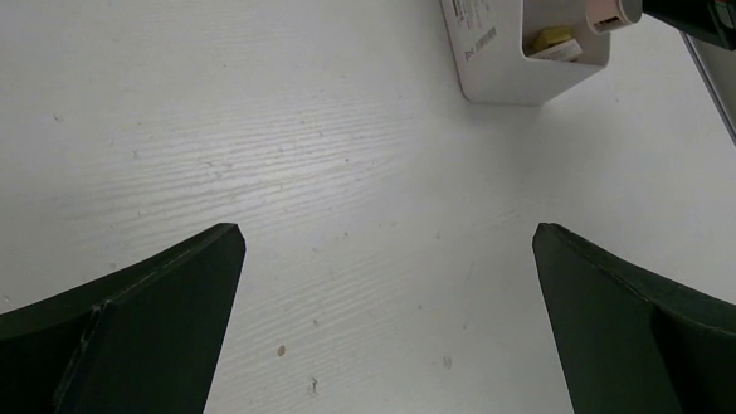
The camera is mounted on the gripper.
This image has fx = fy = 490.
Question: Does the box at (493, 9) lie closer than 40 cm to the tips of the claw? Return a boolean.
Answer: True

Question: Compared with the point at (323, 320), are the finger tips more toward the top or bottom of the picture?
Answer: Top

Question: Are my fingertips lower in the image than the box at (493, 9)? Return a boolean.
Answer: True

